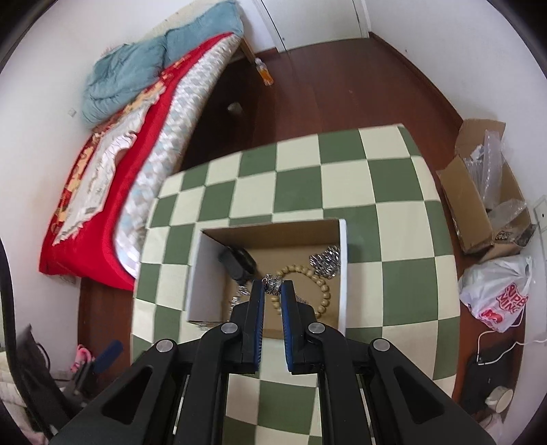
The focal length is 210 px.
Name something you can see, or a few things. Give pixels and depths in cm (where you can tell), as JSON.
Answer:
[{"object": "open cardboard box", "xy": [343, 274], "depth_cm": 18.4}, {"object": "wooden bead bracelet", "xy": [325, 290]}, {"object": "orange bottle", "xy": [265, 73], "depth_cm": 120.4}, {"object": "white shopping bag", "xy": [499, 294]}, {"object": "paper cup", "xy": [501, 401]}, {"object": "green-and-cream checked table", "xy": [392, 205], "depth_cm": 25.6}]

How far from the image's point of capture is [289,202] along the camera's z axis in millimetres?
319

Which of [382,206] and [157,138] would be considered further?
[157,138]

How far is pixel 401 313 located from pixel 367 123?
0.97 meters

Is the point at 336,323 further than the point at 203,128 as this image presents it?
No

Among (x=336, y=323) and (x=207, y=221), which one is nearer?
(x=336, y=323)

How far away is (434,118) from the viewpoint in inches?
29.06

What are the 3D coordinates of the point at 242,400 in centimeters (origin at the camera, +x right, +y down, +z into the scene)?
(-4.2, 24.0, 22.9)

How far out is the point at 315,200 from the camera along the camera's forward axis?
0.30 m

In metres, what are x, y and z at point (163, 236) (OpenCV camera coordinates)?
(-0.226, 0.008, 0.401)

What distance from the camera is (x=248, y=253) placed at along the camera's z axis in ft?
0.99

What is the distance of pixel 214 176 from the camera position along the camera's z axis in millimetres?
406

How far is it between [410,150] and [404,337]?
0.919 ft

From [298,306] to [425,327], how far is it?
0.690ft

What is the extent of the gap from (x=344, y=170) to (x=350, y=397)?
0.31 m

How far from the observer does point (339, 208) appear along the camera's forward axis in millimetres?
285

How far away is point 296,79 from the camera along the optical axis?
3.963ft

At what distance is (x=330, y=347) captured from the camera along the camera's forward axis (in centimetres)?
6.5
